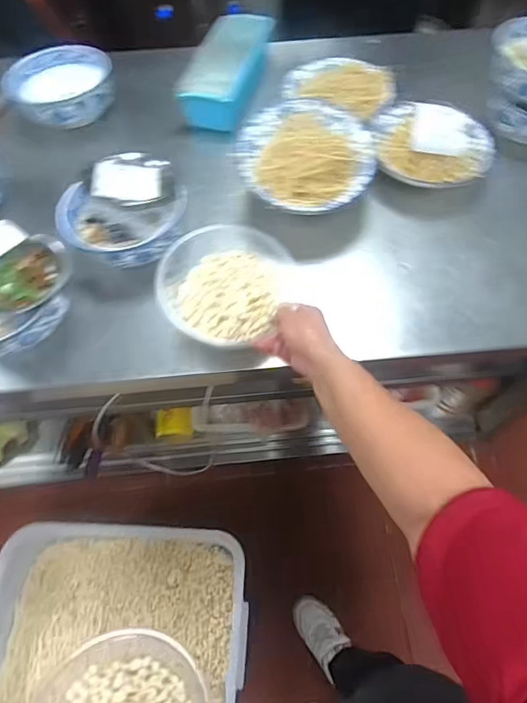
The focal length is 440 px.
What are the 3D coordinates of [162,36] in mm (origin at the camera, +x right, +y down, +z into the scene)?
(-349, -1101, 1465)

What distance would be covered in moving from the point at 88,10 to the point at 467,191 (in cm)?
147.3

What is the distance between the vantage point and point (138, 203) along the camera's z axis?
0.612 m

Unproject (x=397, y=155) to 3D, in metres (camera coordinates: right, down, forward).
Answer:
(0.219, -0.319, 0.675)

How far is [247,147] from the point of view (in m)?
0.633

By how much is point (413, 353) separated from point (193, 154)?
59.6cm

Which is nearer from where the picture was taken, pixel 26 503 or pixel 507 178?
pixel 507 178

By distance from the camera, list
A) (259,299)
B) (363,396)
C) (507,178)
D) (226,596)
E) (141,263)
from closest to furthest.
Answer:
(363,396), (259,299), (141,263), (507,178), (226,596)

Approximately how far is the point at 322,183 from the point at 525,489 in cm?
107.8

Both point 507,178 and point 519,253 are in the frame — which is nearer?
point 519,253

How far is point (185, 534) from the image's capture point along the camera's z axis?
1.043m

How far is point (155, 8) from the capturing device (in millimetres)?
1413

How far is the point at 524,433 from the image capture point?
122.0cm

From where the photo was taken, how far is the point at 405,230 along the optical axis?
660 millimetres

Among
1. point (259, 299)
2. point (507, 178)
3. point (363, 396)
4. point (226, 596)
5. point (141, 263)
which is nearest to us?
point (363, 396)

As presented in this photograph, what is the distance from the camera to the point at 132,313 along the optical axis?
728 millimetres

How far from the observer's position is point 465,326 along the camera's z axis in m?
0.580

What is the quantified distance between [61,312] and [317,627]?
0.939 meters

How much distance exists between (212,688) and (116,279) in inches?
31.37

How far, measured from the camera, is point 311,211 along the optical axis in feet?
1.968

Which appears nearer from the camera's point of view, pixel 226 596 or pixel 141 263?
pixel 141 263

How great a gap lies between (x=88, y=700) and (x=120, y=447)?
0.602 metres

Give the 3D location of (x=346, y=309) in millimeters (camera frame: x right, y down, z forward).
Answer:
(126, -65, 650)
